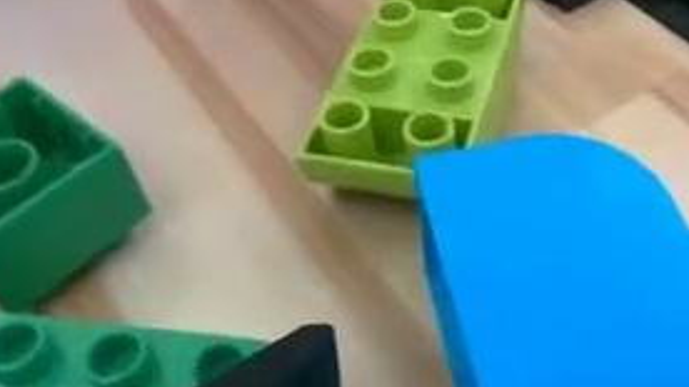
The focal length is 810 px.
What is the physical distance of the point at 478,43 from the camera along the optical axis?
0.547 ft

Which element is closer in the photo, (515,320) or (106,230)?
(515,320)

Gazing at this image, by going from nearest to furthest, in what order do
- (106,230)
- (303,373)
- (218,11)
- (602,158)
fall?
(303,373)
(602,158)
(106,230)
(218,11)

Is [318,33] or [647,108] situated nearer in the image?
[647,108]

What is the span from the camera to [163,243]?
0.170 meters

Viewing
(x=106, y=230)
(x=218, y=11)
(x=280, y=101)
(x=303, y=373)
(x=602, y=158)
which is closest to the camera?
(x=303, y=373)

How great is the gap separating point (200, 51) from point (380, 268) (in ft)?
0.276

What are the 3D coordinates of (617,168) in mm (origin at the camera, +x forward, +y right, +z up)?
(119, 42, 4)

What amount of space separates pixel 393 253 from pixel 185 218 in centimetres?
4.4

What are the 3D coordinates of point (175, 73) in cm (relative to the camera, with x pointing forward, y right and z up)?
(20.7, -3.9, 2.9)

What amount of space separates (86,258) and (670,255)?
0.108 m

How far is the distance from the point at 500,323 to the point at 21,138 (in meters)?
0.111

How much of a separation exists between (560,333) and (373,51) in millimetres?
83

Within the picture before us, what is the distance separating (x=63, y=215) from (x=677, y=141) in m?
0.123

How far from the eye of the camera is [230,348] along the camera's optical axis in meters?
0.127

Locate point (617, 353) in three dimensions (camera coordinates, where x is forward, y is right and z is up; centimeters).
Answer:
(9.9, 3.5, -2.0)

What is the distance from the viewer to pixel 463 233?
0.116 metres

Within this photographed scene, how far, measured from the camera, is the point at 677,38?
19.1cm

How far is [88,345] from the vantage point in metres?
0.127

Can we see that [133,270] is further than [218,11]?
No

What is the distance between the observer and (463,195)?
12.0 centimetres

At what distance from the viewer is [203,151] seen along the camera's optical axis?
187 mm

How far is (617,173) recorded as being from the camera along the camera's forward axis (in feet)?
0.386
